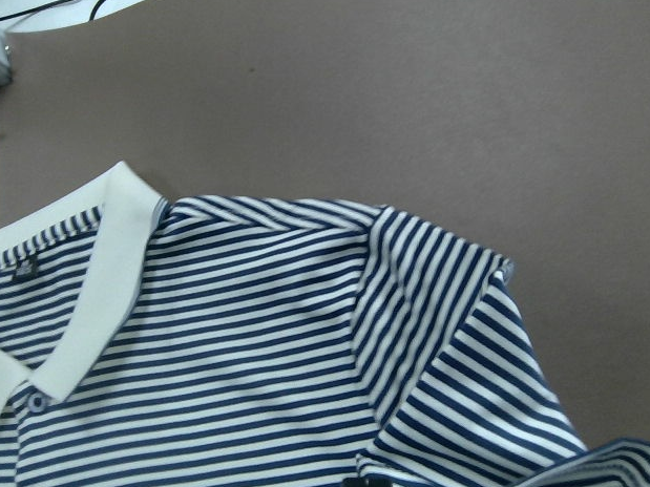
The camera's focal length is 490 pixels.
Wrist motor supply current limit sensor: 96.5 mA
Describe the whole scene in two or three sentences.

A striped navy-and-white shirt with a plain collar lies on a flat grey-brown surface. Its sleeve is folded and creased on the right side. Part of a dark cable shows against a pale area at the top left.

ok so pixel [375, 104] and the spot at [461, 361], which one is further away from the camera in this shot
Tell me briefly.

Looks like pixel [375, 104].

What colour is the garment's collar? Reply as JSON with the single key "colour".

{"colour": "white"}

Measure the straight-line distance from pixel [628, 408] to the spot at [461, 361]. Tell me briefly.

Best guess: 7 cm.

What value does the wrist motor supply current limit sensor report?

96.5 mA

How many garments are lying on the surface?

One garment

